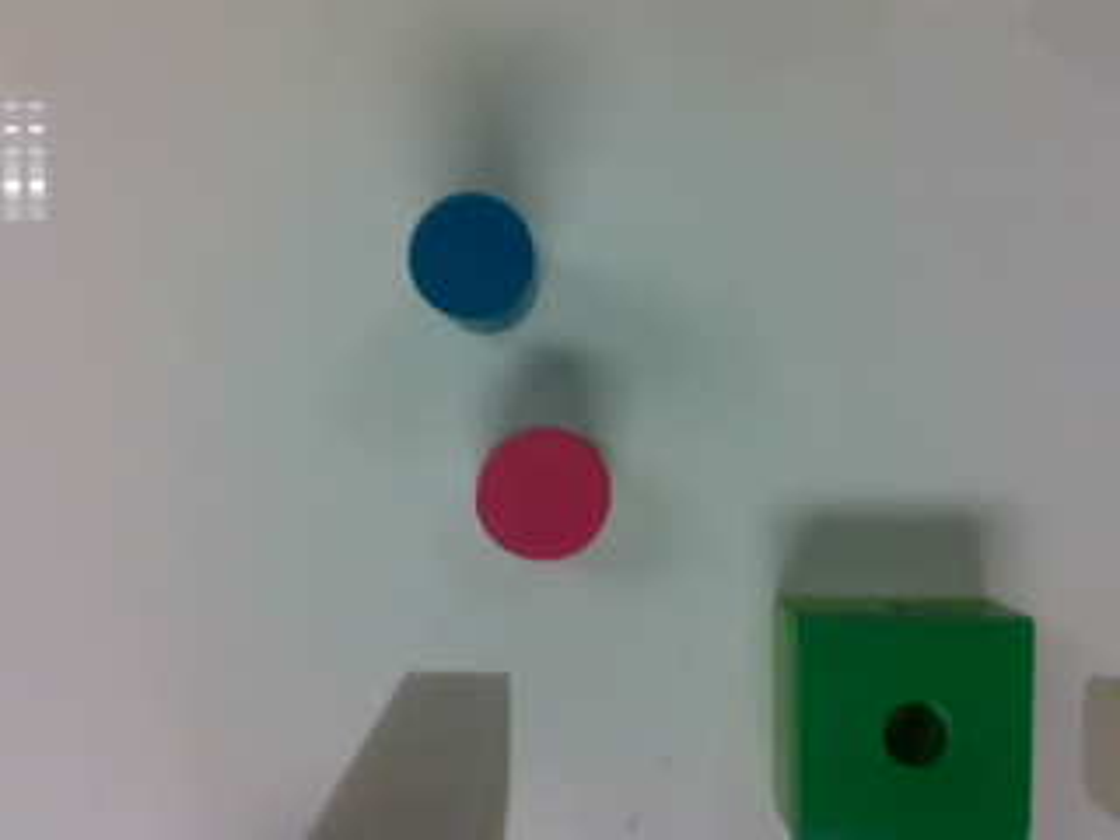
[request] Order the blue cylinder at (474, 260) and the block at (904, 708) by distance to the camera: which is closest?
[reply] The blue cylinder
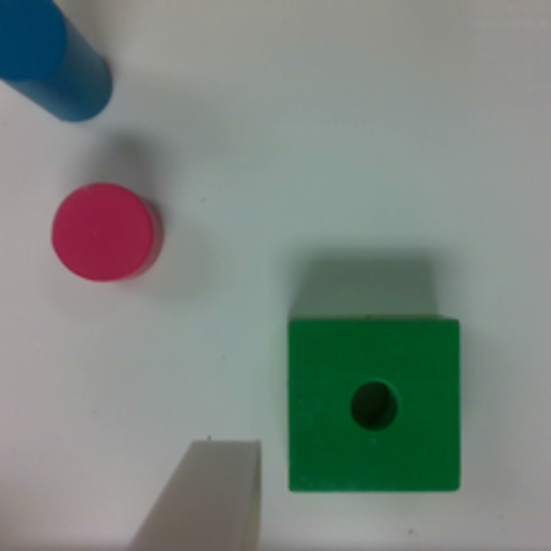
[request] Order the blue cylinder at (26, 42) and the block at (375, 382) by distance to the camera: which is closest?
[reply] The blue cylinder
